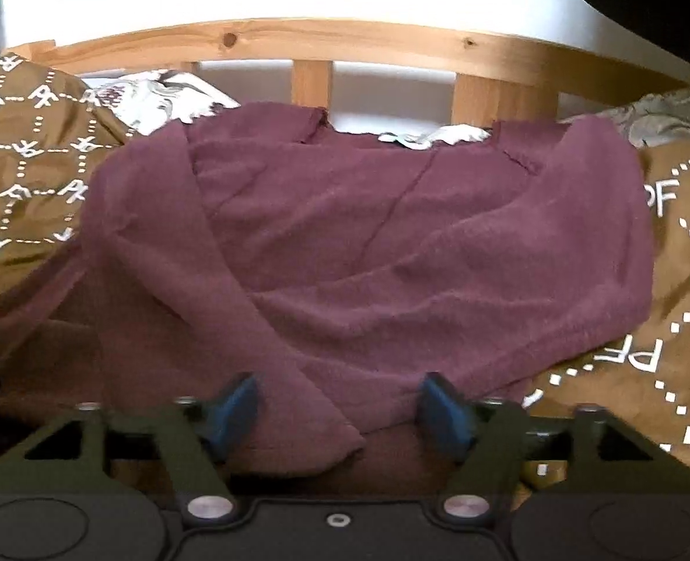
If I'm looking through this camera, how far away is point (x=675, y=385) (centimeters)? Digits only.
15.1
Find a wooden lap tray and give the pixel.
can't see any wooden lap tray
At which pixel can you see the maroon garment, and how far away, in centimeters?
(x=363, y=247), 27.6 centimetres
